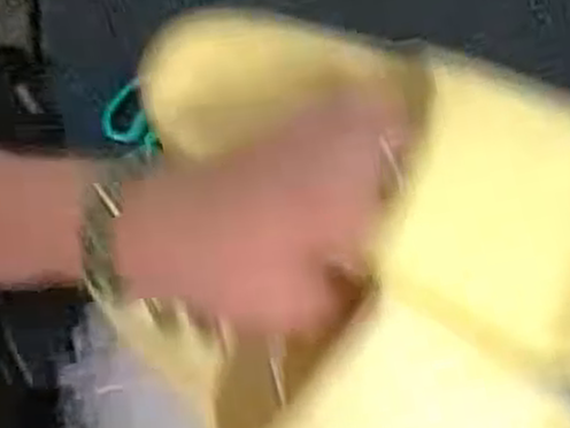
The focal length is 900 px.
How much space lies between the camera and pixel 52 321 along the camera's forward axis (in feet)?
2.189

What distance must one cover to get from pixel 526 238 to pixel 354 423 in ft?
0.318

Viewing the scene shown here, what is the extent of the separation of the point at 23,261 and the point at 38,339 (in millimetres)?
311

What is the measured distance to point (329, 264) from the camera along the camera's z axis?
33.4cm

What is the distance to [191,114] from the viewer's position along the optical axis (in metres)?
0.413

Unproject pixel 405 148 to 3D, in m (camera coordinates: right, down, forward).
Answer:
(0.046, -0.025, 0.342)

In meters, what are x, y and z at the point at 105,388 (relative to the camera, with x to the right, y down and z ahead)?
(-0.133, 0.129, 0.672)

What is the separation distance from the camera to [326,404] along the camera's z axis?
1.105 feet

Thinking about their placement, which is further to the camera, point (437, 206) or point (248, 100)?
point (248, 100)

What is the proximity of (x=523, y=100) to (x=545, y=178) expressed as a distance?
0.034 metres

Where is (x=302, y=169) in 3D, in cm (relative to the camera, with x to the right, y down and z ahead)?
(0.7, -1.7, 34.0)

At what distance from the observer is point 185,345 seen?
1.308 ft

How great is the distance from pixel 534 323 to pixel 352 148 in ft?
0.323

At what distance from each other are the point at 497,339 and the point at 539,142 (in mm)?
79

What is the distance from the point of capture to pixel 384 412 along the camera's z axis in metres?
0.335

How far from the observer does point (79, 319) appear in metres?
0.670

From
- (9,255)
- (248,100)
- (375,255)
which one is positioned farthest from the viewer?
(248,100)

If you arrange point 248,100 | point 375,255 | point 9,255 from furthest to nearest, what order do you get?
1. point 248,100
2. point 9,255
3. point 375,255

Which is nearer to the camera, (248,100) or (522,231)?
(522,231)

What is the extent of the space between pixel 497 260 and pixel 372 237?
0.169 feet

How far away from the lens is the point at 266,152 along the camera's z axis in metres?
0.349

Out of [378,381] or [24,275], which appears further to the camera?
[24,275]

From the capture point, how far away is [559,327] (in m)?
0.346
